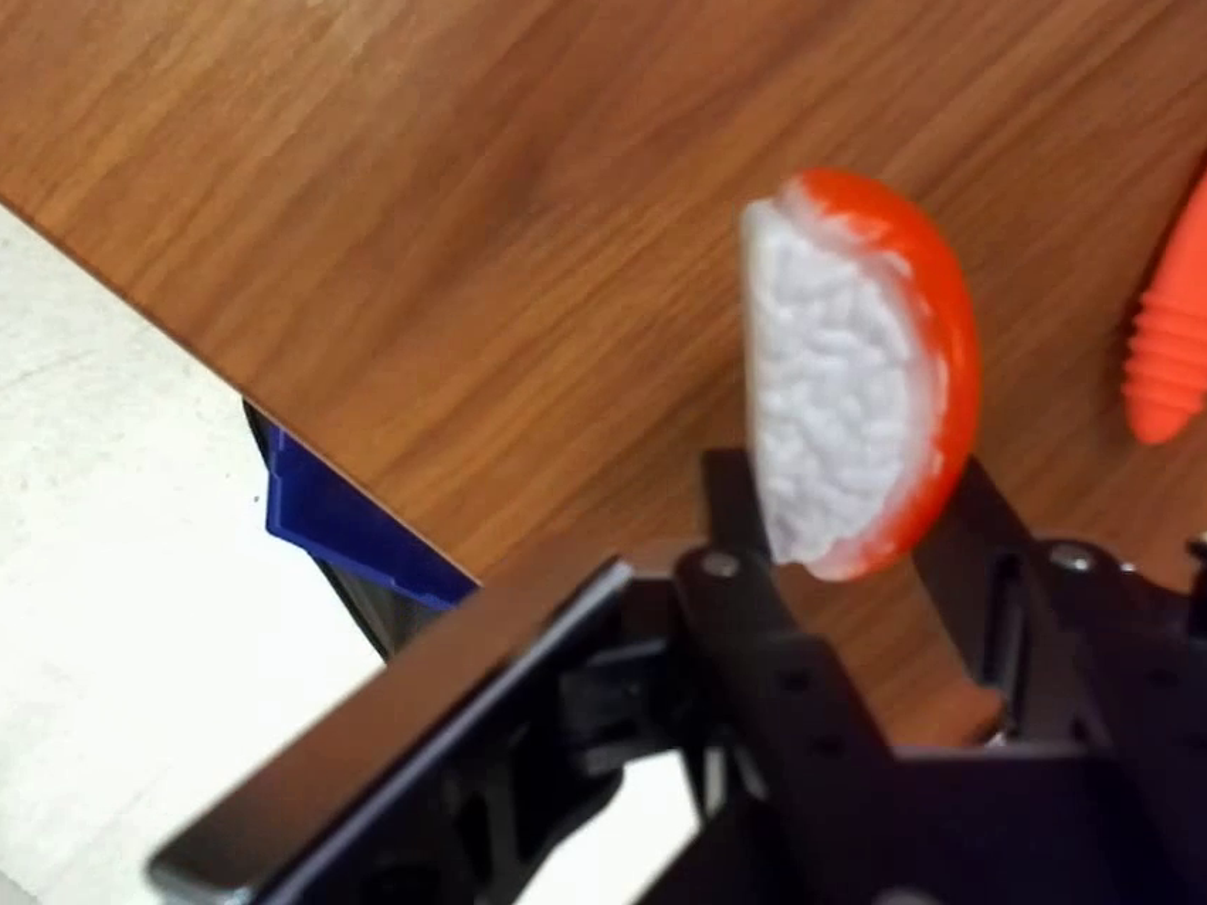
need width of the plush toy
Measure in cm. 3.1 cm
